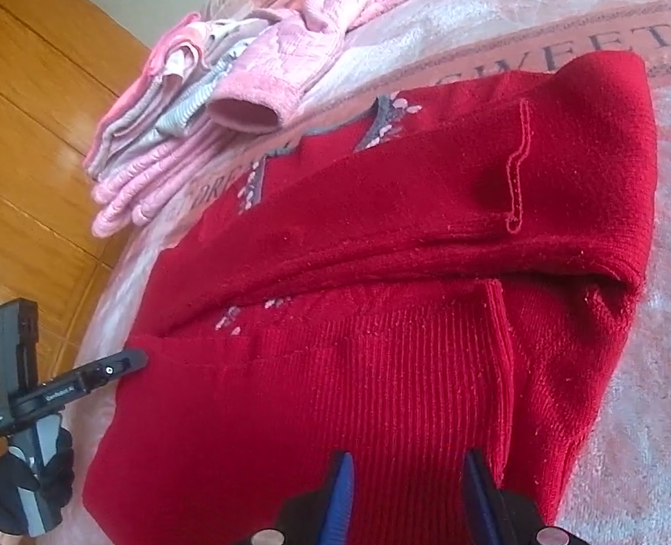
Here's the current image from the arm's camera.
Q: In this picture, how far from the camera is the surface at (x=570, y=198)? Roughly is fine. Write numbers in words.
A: Fifteen centimetres.
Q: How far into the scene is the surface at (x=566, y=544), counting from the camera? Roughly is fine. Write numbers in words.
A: Six centimetres.
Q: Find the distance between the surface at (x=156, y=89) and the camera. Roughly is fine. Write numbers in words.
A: Fifty-seven centimetres.
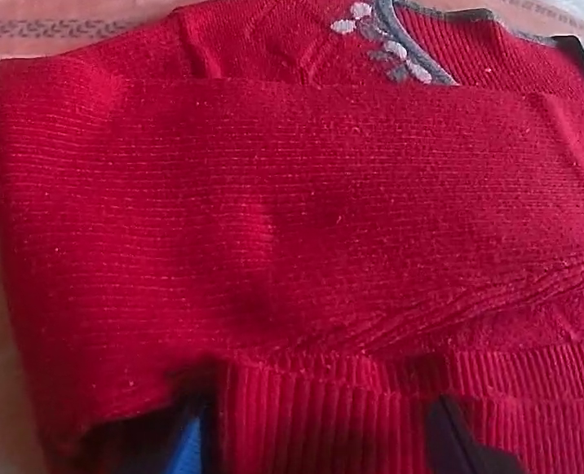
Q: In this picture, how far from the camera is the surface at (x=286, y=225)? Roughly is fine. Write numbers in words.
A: Fifteen centimetres.
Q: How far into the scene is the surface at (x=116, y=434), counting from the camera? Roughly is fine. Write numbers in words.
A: Eleven centimetres.
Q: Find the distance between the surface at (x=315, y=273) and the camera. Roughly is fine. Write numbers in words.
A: Fourteen centimetres.
